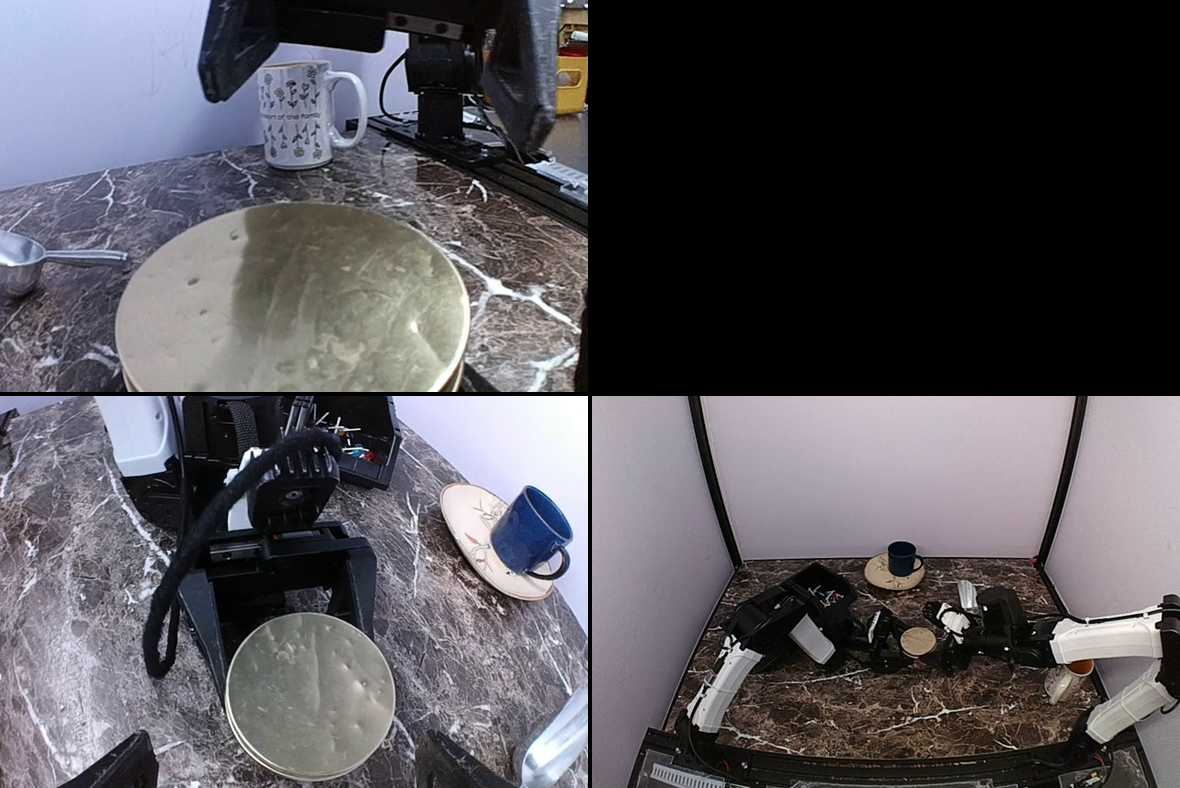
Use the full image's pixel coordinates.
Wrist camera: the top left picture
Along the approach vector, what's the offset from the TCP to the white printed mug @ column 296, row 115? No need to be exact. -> 340mm
